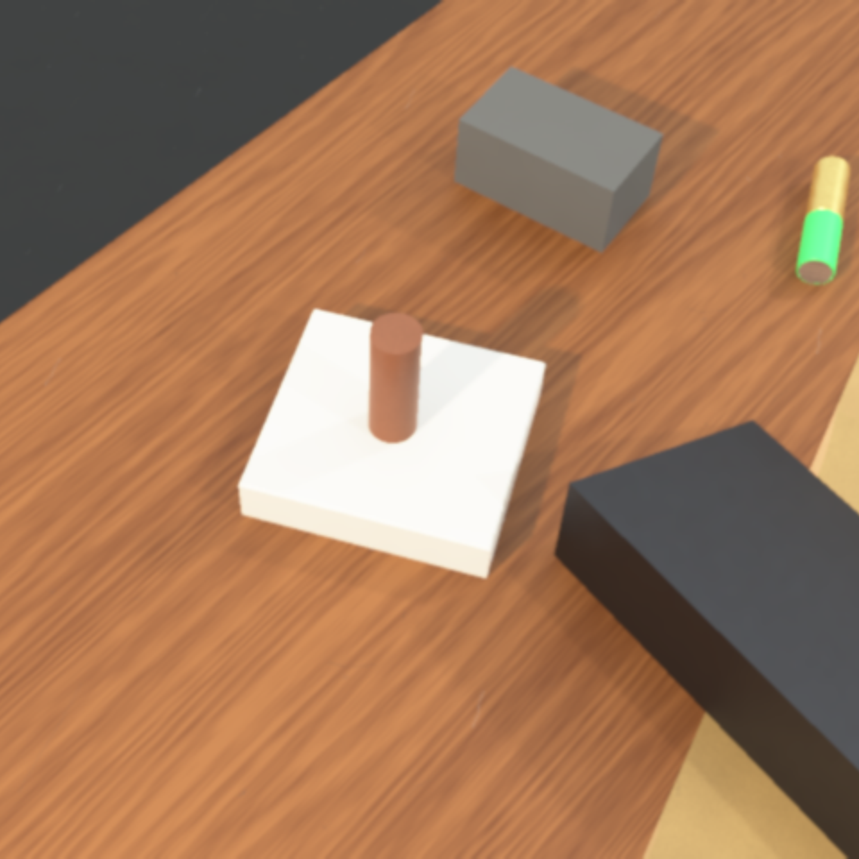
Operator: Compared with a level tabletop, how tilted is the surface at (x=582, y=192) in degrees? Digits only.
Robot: 90
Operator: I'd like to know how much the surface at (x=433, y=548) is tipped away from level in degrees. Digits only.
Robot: 90
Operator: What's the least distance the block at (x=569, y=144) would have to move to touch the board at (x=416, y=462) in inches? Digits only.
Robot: 2
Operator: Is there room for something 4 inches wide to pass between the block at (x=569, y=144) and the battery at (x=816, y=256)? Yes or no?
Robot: No
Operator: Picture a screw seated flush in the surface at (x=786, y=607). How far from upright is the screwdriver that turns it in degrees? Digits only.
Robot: 24
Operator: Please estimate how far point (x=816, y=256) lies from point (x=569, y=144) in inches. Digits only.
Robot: 3
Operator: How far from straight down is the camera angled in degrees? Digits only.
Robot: 37
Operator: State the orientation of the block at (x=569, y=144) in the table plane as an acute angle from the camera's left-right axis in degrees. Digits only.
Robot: 34
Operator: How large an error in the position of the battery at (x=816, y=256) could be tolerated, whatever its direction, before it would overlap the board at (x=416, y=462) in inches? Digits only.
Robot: 3
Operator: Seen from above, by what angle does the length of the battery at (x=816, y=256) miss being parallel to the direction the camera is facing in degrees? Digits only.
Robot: 12
